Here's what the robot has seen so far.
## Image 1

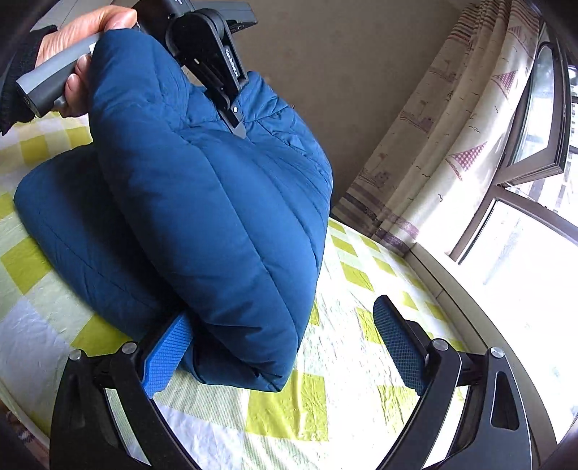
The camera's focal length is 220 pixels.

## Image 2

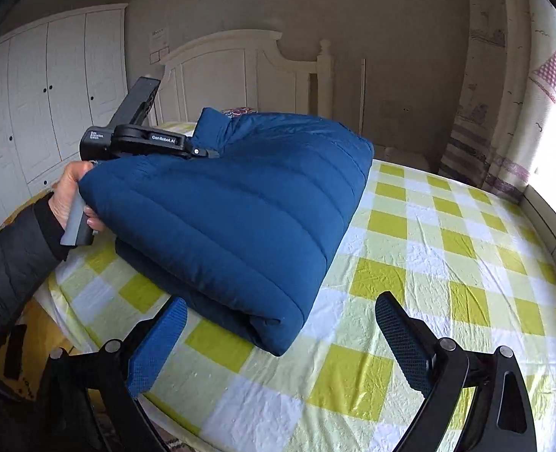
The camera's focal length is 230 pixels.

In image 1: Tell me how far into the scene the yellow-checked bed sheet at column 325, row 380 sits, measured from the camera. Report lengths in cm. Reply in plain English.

Looks like 14.8cm.

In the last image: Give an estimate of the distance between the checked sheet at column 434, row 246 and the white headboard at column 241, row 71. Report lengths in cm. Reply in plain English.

Just about 134.1cm.

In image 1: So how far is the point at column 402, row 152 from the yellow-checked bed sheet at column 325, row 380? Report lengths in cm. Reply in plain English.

My estimate is 99.0cm.

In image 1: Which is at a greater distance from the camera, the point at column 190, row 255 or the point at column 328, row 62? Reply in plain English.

The point at column 328, row 62, I'd say.

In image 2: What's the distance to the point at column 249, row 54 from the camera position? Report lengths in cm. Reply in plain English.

Around 105.9cm.

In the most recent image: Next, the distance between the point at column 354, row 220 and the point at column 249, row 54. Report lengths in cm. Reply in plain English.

124.2cm

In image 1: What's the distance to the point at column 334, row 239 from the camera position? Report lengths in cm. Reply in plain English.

About 44.5cm.

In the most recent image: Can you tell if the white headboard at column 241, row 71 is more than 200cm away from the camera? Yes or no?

No

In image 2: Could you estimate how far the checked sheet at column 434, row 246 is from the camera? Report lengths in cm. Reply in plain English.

Its depth is about 25.9cm.

